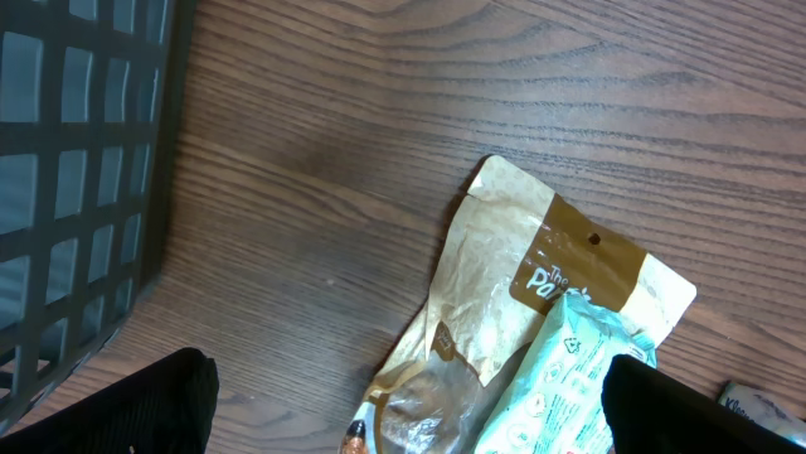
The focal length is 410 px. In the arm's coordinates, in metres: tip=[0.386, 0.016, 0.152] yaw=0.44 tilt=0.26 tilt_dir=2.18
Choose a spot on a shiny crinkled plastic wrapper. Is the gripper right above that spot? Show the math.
Shiny crinkled plastic wrapper: pixel (527, 252)
Spot straight below the gripper: (414, 233)
Gap right in the picture ~ 0.061 m
Gap up in the picture ~ -0.003 m
Picture right, in the arm's axes = (cos(yaw), sin(yaw)) = (cos(0.44), sin(0.44)) = (0.905, 0.426)
Picture up, in the arm's axes = (-sin(yaw), cos(yaw)) = (-0.426, 0.905)
Move = gap right * picture right + gap up * picture up = 0.061 * (0.905, 0.426) + (-0.003) * (-0.426, 0.905) = (0.056, 0.023) m
New position = tip + move = (0.386, 0.016) + (0.056, 0.023) = (0.442, 0.039) m
Length of the move = sqrt(0.056**2 + 0.023**2) = 0.061 m
Lined up (within 0.02 m)? 0.061 >= 0.02, so no
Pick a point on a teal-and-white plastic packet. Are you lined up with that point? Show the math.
Teal-and-white plastic packet: pixel (547, 416)
Spot straight below the gripper: (414, 233)
Gap right in the picture ~ 0.073 m
Gap up in the picture ~ -0.087 m
Picture right, in the arm's axes = (cos(yaw), sin(yaw)) = (cos(0.44), sin(0.44)) = (0.905, 0.426)
Picture up, in the arm's axes = (-sin(yaw), cos(yaw)) = (-0.426, 0.905)
Move = gap right * picture right + gap up * picture up = 0.073 * (0.905, 0.426) + (-0.087) * (-0.426, 0.905) = (0.103, -0.048) m
New position = tip + move = (0.386, 0.016) + (0.103, -0.048) = (0.489, -0.032) m
Length of the move = sqrt(0.103**2 + (-0.048)**2) = 0.114 m
Lined up (within 0.02 m)? 0.114 >= 0.02, so no
